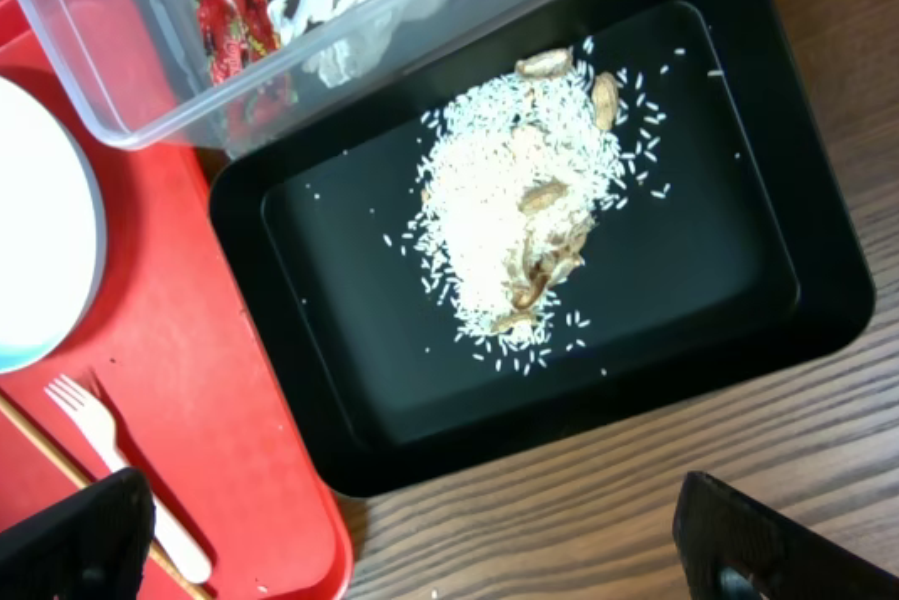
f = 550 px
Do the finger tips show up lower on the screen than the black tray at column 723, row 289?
Yes.
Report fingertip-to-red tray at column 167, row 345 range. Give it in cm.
Around 28.4cm, I'd say.
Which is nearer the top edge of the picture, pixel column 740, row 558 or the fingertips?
The fingertips are closer to the top edge than pixel column 740, row 558.
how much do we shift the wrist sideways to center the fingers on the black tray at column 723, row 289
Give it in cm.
15.4cm to the right, roughly.
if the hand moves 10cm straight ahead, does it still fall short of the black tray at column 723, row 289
yes
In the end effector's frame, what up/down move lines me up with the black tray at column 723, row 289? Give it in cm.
Move 3.9cm down.
